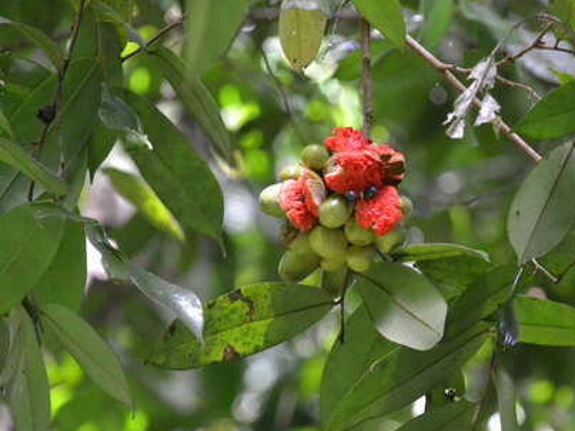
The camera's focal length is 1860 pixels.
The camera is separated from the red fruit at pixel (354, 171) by 706 millimetres.
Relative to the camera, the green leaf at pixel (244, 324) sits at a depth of 727 millimetres.
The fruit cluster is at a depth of 700 millimetres.
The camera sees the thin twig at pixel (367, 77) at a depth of 736 millimetres.
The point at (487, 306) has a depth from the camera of 717 millimetres.
